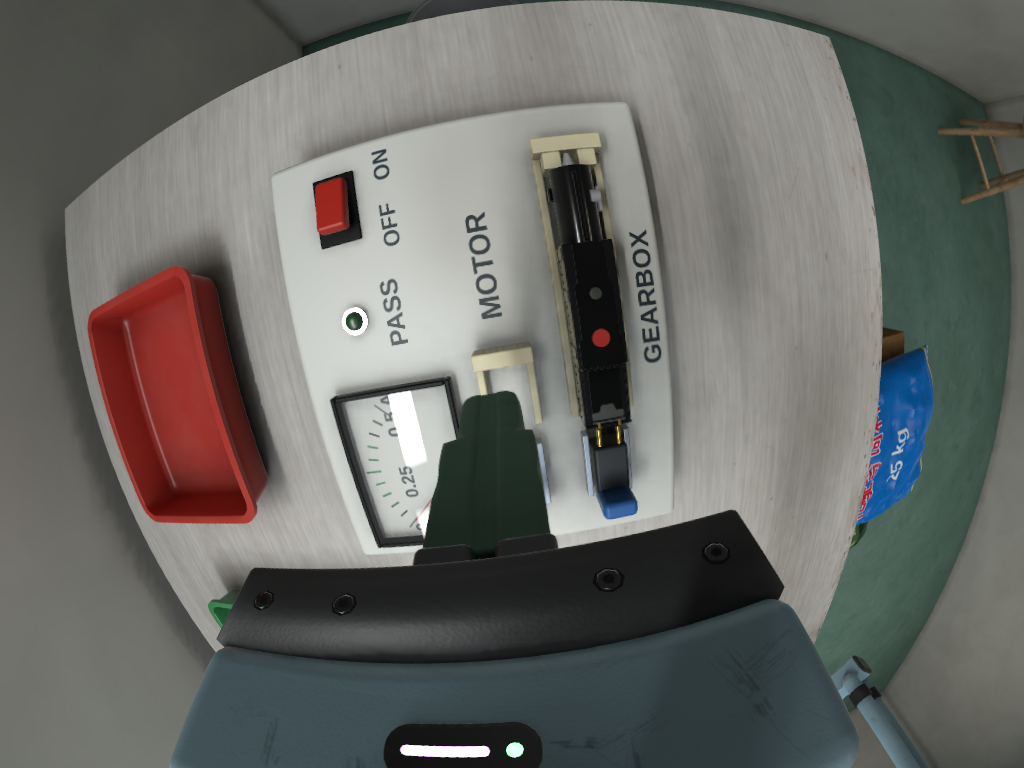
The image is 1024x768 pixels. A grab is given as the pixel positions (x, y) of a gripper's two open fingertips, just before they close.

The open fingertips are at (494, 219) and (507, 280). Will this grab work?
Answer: No

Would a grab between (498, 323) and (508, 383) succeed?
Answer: Yes

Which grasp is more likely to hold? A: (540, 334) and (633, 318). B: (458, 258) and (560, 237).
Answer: A

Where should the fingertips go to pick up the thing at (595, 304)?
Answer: [[530, 286], [630, 272]]

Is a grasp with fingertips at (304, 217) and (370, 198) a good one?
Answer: Yes

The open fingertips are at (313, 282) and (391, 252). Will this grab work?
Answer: No

